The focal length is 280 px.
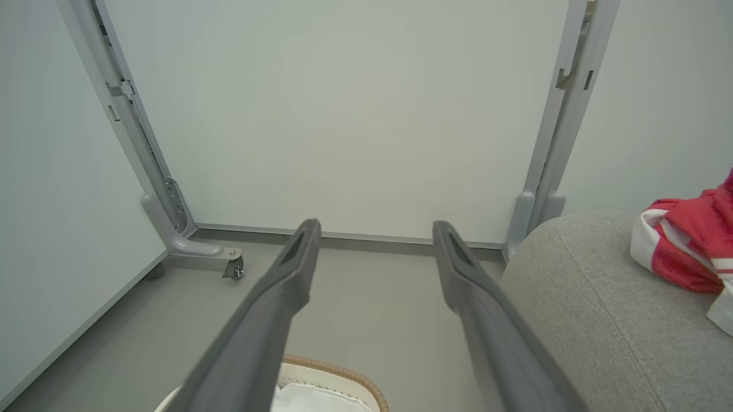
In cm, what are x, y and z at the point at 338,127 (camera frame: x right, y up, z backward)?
(-7.0, 24.1, -67.7)

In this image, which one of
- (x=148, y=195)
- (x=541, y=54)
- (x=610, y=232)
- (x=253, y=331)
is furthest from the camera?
(x=148, y=195)

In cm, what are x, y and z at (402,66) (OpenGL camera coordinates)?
(7.5, 33.6, -58.1)

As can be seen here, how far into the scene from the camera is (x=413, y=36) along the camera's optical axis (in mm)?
548

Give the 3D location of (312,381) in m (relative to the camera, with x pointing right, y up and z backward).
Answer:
(-0.089, -0.256, -0.453)

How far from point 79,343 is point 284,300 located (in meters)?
0.944

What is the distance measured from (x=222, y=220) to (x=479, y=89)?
829 millimetres

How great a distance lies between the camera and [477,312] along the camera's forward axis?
72mm

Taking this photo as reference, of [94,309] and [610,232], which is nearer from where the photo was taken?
[610,232]

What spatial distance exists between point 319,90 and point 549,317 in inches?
24.29

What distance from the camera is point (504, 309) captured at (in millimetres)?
70

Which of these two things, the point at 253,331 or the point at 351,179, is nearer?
the point at 253,331

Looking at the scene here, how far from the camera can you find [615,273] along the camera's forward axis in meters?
0.299

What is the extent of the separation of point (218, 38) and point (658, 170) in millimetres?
1040

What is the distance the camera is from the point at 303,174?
0.762 meters

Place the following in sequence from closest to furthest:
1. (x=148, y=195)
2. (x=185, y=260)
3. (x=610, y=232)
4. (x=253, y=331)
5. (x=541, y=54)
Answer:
(x=253, y=331) → (x=610, y=232) → (x=541, y=54) → (x=148, y=195) → (x=185, y=260)

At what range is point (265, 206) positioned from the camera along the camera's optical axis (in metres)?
0.846

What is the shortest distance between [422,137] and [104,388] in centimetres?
89.9

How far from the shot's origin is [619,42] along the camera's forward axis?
19.44 inches

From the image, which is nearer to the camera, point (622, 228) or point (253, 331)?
point (253, 331)

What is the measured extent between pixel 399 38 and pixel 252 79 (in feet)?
1.144

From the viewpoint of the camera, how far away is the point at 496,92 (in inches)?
22.77

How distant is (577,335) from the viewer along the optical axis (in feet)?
0.940
